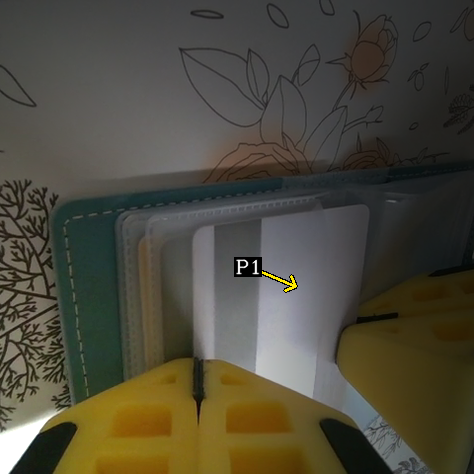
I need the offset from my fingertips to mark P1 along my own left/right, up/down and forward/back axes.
3 centimeters to the right, then 1 centimeter up, then 2 centimeters forward
